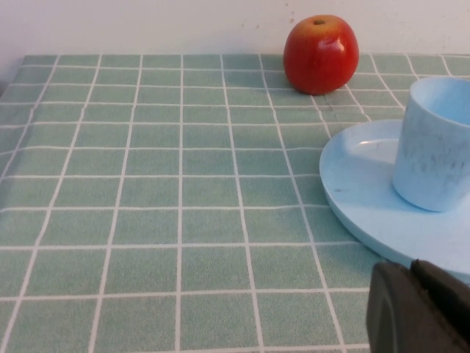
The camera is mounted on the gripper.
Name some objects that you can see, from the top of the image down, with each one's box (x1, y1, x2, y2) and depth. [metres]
red apple: [283, 15, 359, 95]; 0.477 m
light blue cup: [392, 77, 470, 212]; 0.338 m
light blue plate: [319, 120, 470, 284]; 0.405 m

